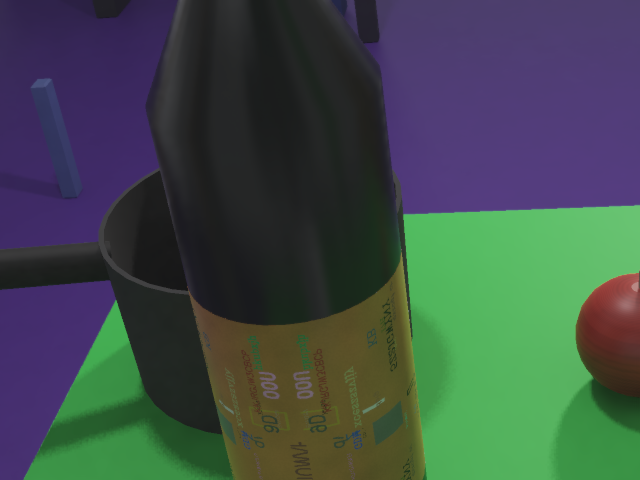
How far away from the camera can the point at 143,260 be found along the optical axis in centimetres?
66.7

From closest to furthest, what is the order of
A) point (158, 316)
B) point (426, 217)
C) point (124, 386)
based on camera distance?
point (158, 316), point (124, 386), point (426, 217)

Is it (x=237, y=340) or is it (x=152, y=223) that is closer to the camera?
(x=237, y=340)

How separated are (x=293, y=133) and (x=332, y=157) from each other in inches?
0.73

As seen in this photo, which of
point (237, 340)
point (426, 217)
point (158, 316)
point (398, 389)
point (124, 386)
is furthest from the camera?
point (426, 217)

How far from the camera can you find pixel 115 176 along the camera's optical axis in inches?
92.43

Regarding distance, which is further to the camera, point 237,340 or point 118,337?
point 118,337

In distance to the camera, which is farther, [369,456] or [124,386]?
[124,386]

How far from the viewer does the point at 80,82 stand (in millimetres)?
2827

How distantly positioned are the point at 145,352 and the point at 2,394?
1238 mm

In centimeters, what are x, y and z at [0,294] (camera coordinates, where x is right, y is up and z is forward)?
(-58.2, -9.9, 200.7)

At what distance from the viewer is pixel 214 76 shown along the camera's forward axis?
1.218ft

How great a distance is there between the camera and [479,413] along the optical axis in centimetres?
58.5

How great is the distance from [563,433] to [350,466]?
159 millimetres

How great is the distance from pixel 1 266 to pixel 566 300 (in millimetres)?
326

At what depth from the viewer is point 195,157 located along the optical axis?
38.1cm

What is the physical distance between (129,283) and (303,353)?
176 mm

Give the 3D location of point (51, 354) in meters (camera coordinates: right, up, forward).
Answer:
(-0.445, -0.190, 1.826)

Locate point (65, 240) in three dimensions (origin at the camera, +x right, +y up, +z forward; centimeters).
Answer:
(-49.5, -0.1, 214.3)

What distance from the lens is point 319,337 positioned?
0.41 meters

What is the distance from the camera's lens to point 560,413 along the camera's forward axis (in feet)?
1.89

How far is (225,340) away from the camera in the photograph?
0.43m

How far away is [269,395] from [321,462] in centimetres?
3.9
